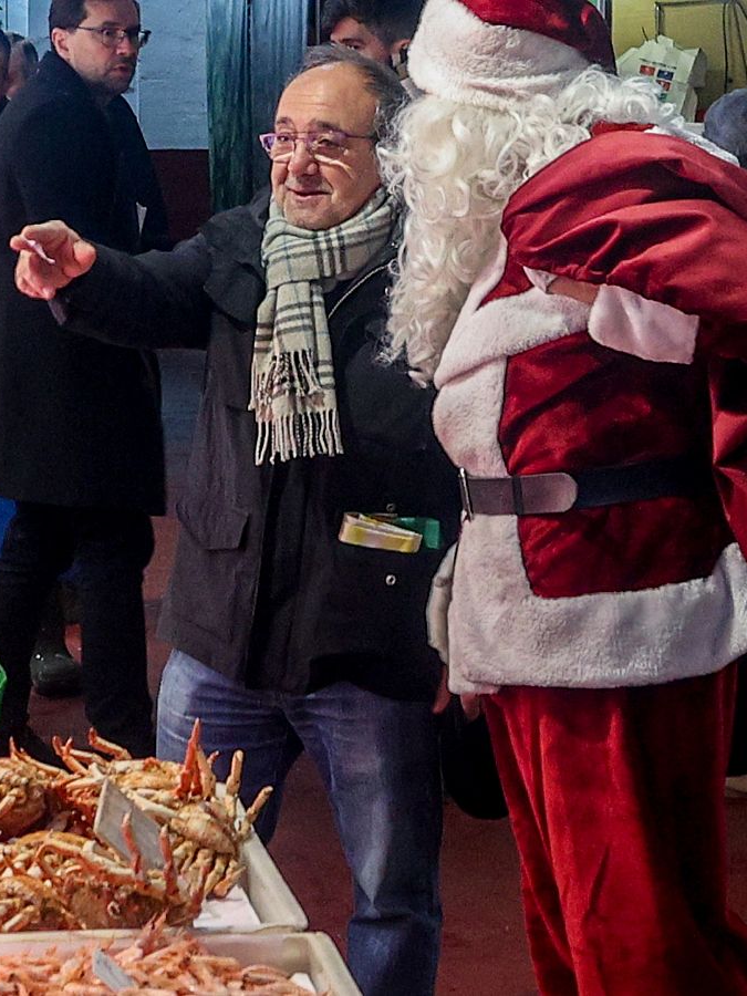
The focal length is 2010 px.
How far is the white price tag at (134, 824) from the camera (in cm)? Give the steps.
Opposite edges: (97, 803), (165, 865)
True size ≈ 10.0 cm
Size in pixels = sqrt((165 - 97)^2 + (865 - 803)^2) = 92 px
Distance = focal length * true size / size in pixels = 2010 * 10.0 / 92 = 218.5 cm
